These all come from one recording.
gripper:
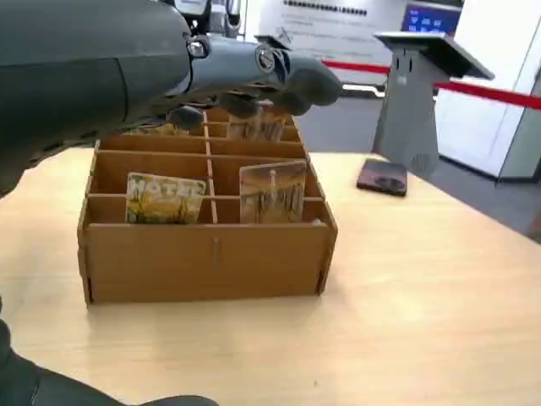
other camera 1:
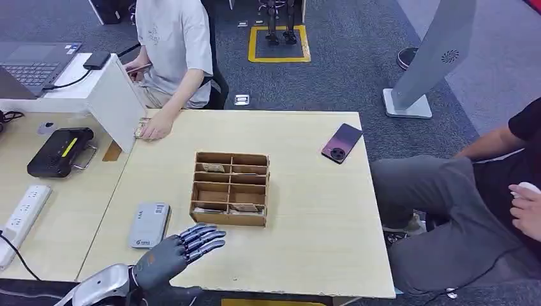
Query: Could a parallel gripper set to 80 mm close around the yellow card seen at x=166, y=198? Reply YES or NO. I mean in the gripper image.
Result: YES.
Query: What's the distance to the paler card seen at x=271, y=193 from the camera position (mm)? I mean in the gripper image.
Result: 306 mm.
